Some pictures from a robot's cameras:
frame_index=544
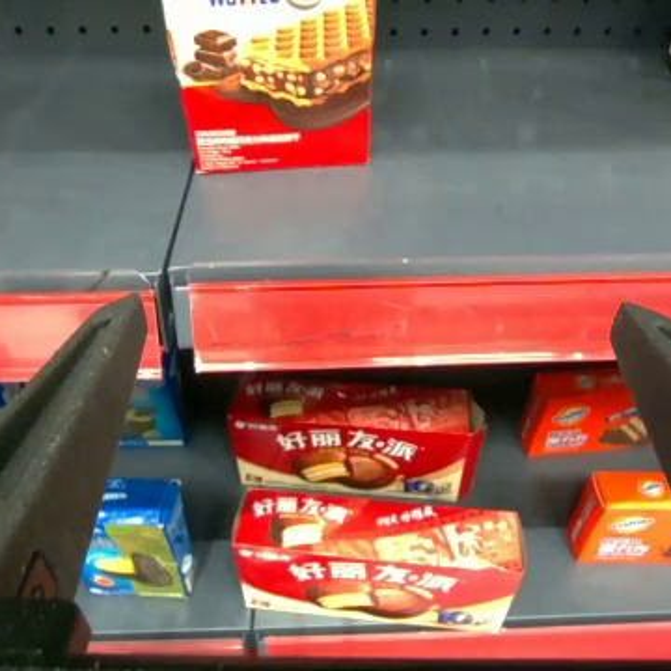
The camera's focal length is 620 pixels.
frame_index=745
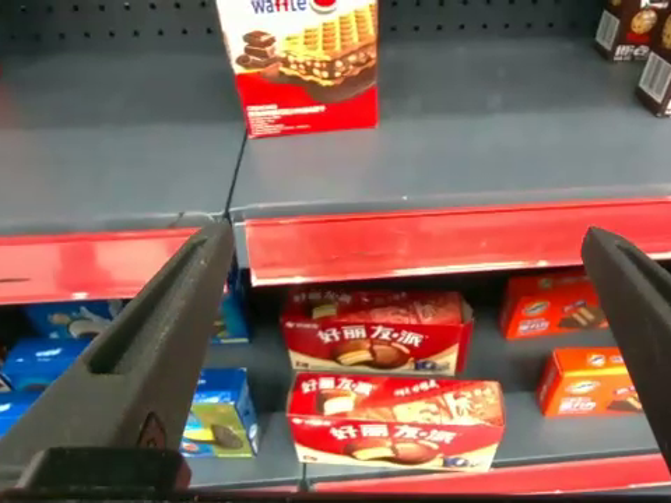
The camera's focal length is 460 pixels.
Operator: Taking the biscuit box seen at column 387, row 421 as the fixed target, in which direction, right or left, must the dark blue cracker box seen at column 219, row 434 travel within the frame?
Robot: right
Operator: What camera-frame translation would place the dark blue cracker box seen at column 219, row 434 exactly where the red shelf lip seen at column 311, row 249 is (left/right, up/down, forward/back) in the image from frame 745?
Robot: 0.137 metres to the right; 0.203 metres up; 0.243 metres back
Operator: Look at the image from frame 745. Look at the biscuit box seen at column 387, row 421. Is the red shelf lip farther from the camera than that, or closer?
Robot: closer
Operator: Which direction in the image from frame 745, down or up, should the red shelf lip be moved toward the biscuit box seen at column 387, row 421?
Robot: down
